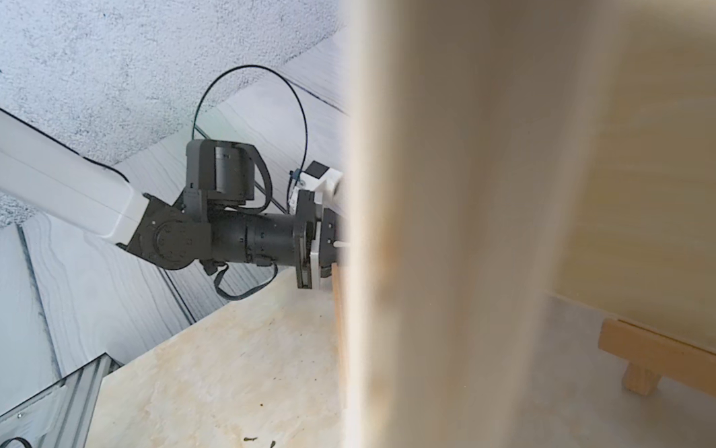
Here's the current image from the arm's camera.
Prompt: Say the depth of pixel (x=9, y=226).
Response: 70.4 cm

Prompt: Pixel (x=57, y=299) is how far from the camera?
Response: 68.2 cm

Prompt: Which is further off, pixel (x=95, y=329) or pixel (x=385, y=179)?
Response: pixel (x=95, y=329)

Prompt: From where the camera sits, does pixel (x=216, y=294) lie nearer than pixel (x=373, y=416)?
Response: no

